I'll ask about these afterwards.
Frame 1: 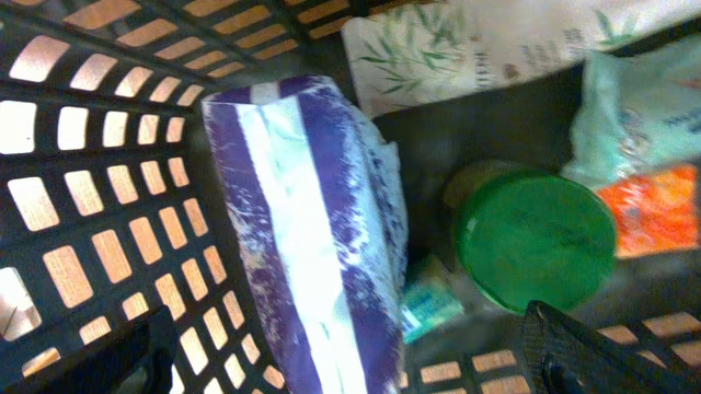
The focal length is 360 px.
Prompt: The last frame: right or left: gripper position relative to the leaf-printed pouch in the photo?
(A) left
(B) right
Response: (A)

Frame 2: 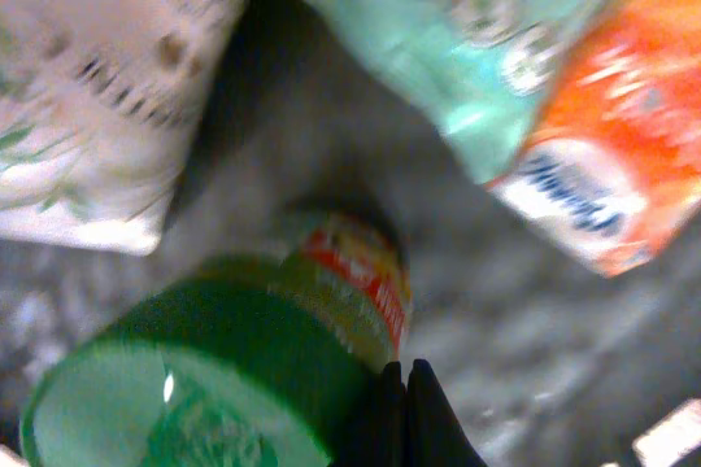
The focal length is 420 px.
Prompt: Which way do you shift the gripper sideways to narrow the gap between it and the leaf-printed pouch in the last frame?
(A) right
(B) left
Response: (B)

